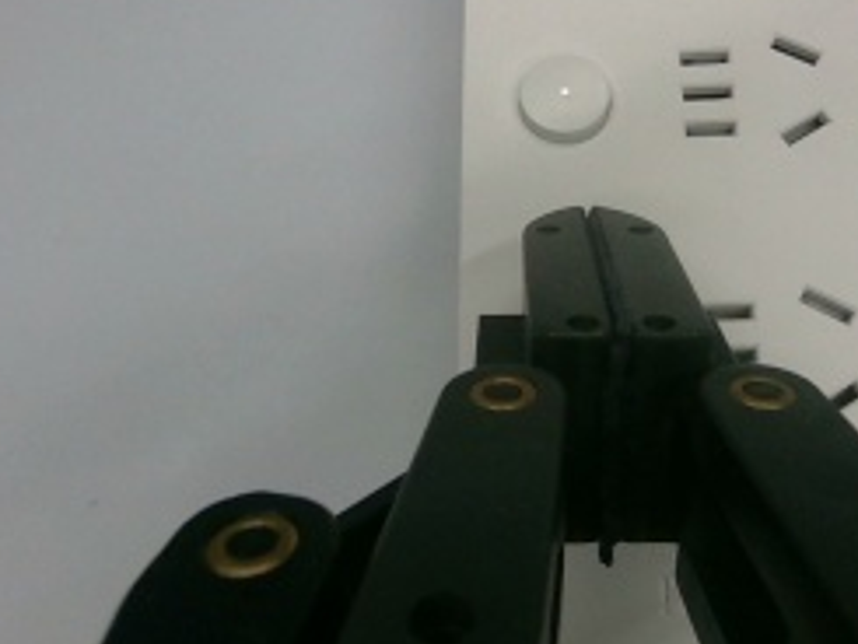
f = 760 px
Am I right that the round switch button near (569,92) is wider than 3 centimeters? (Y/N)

N.

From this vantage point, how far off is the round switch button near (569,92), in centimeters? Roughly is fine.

12

